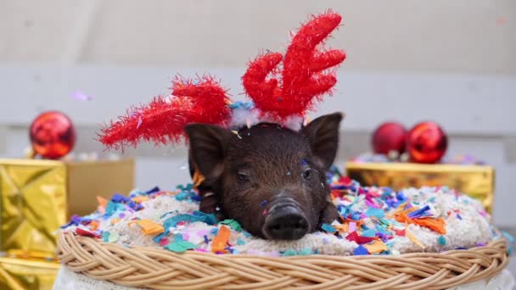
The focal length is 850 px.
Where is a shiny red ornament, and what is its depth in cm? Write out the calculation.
Position in the image: (52, 135)
Opposite edges: (51, 111), (53, 158)
Size in the image = sqrt((53 - 51)^2 + (158 - 111)^2) = 47 px
Actual size: about 5.0 cm
Distance from the camera = focal length * actual size / size in the image = 850 * 5.0 / 47 = 90.4 cm
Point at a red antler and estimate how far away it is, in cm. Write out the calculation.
Position in the image: (171, 114)
Opposite edges: (101, 141), (225, 93)
Size in the image = sqrt((225 - 101)^2 + (141 - 93)^2) = 133 px
Actual size: about 10.3 cm
Distance from the camera = focal length * actual size / size in the image = 850 * 10.3 / 133 = 65.8 cm
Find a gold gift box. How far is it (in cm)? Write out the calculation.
Position in the image: (429, 177)
Opposite edges: (345, 169), (493, 184)
Size in the image = sqrt((493 - 345)^2 + (184 - 169)^2) = 149 px
Actual size: about 15.8 cm
Distance from the camera = focal length * actual size / size in the image = 850 * 15.8 / 149 = 90.1 cm
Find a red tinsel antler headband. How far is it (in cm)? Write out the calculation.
Position in the image: (262, 91)
Opposite edges: (101, 142), (344, 53)
Size in the image = sqrt((344 - 101)^2 + (142 - 53)^2) = 259 px
Actual size: about 19.8 cm
Distance from the camera = focal length * actual size / size in the image = 850 * 19.8 / 259 = 65.0 cm
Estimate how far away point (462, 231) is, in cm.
63.7
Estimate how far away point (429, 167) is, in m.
0.90
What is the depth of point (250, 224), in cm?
60.3
